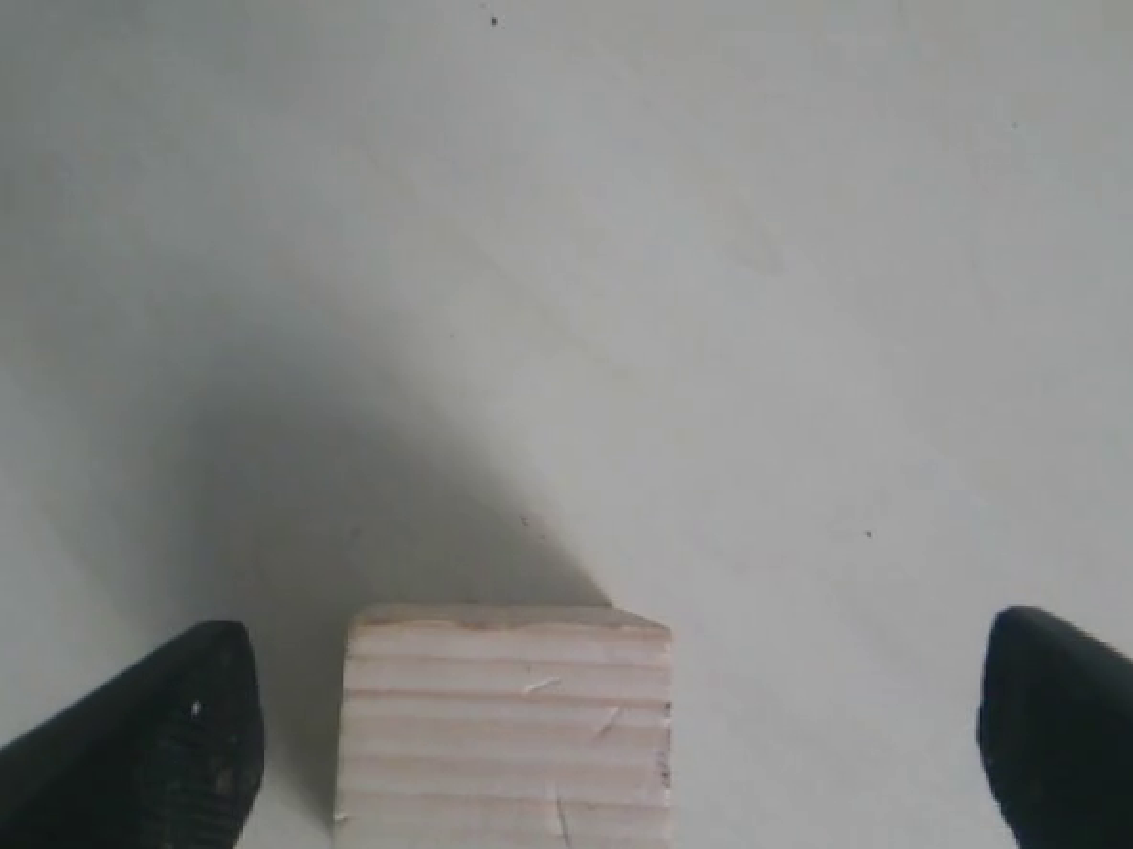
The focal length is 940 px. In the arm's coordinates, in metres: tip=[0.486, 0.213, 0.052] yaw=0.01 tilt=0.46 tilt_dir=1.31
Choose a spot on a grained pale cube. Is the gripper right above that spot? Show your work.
Grained pale cube: at (504, 779)
Where the gripper would land: (593, 652)
Error right in the image ~ -0.014 m
Error up in the image ~ -0.018 m
Image right, in the arm's axes = (cos(yaw), sin(yaw)) = (cos(0.01), sin(0.01)) = (1.000, 0.010)
Image up, in the arm's axes = (-sin(yaw), cos(yaw)) = (-0.010, 1.000)
Move = error right * image right + error up * image up = -0.014 * (1.000, 0.010) + (-0.018) * (-0.010, 1.000) = (-0.014, -0.018) m
New position = tip + move = (0.486, 0.213) + (-0.014, -0.018) = (0.472, 0.195) m
Distance to move = sqrt((-0.014)**2 + (-0.018)**2) = 0.023 m
Lined up (within 0.02 m)? 0.023 >= 0.02, so no
